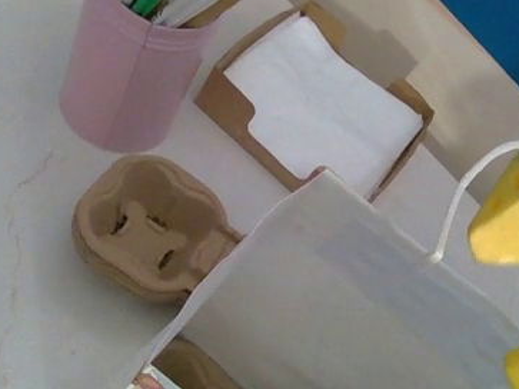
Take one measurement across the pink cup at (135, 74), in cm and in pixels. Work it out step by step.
Physical span ≈ 9.6 cm
Endpoints: (74, 46), (184, 98)
Apparent span = sqrt((184 - 74)^2 + (98 - 46)^2) = 122 px
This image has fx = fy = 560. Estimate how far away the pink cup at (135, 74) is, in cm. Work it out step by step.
Depth = focal length * physical span / apparent span = 560 * 9.6 / 122 = 44.1 cm
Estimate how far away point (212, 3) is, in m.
0.374
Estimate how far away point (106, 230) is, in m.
0.440
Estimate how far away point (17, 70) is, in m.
0.506
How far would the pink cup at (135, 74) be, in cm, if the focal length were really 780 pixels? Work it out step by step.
Depth = focal length * physical span / apparent span = 780 * 9.6 / 122 = 61.4 cm
